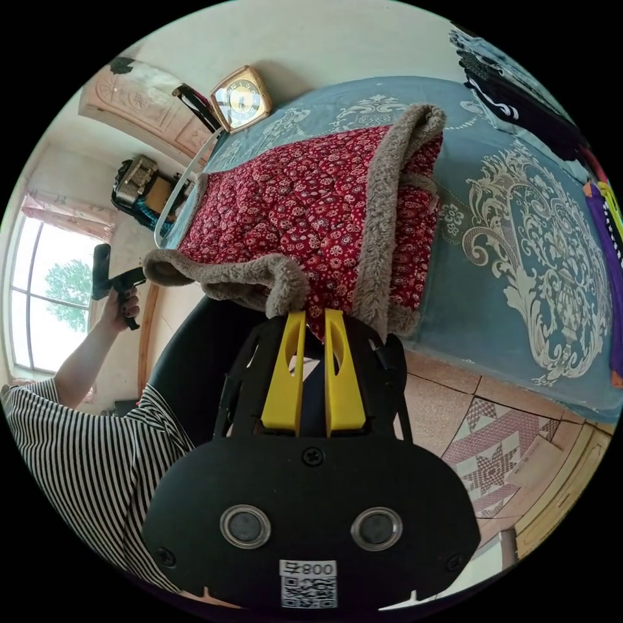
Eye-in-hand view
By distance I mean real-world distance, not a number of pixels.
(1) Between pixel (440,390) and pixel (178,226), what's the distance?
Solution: ~157 cm.
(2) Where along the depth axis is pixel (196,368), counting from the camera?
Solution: ~34 cm.
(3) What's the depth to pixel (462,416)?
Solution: ~58 cm.
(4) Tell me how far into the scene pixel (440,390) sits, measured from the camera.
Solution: ~66 cm.
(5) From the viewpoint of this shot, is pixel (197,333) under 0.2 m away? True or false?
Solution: False.
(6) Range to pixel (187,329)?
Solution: ~36 cm.
